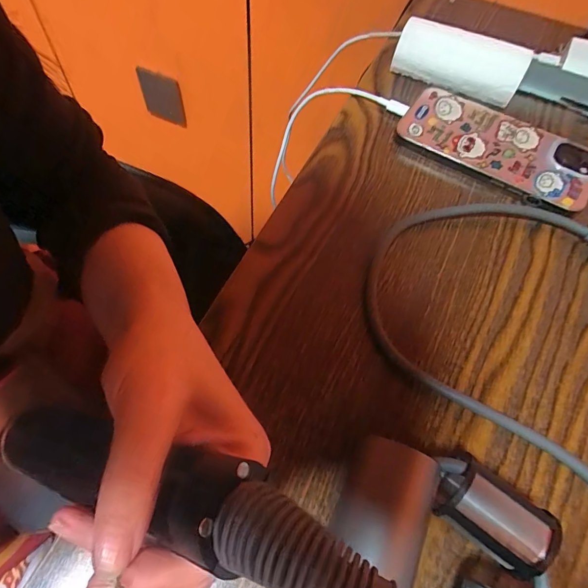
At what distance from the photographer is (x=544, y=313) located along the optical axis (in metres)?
0.248

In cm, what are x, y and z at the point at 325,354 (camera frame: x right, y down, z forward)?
(1.8, 3.6, 22.5)

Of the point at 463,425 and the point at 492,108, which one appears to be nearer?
the point at 463,425

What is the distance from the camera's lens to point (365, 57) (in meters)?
0.410

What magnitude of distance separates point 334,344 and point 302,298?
0.117 ft

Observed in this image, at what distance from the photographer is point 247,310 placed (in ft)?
0.767

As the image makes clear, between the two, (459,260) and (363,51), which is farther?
(363,51)

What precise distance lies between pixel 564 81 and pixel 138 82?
68.0cm

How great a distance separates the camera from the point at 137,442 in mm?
117

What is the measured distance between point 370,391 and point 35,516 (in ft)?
0.695

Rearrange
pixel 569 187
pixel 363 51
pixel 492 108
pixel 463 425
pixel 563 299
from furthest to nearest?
pixel 363 51, pixel 492 108, pixel 569 187, pixel 563 299, pixel 463 425

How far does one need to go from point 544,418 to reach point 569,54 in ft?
0.967

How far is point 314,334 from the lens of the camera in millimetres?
232

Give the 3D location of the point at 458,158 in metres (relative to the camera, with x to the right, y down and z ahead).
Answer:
(0.120, -0.098, 0.296)

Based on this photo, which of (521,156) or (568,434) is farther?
(521,156)

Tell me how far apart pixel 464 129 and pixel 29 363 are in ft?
1.146

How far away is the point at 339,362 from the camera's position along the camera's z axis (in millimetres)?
224

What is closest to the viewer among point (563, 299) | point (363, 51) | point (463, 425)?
point (463, 425)

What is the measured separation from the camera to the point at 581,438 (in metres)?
0.214

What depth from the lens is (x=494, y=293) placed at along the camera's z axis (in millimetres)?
252

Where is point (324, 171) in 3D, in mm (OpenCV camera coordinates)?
(22, -89, 291)

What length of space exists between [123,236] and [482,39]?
1.022 feet

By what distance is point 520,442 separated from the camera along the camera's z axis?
0.208 m
